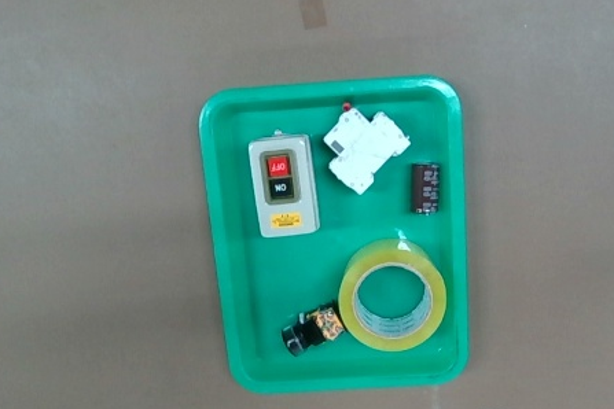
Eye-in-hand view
Q: Shooting from very close at one fixed distance, which of the green tray near [269, 277] or the tape would need fewer photos stitched together to cover all of it?
A) the tape B) the green tray
A: A) the tape
Q: Suppose you set the tape and the green tray near [269, 277] one over the other. Which one could be fully concealed beneath the other, the tape or the green tray near [269, 277]?
A) the tape B) the green tray
A: A) the tape
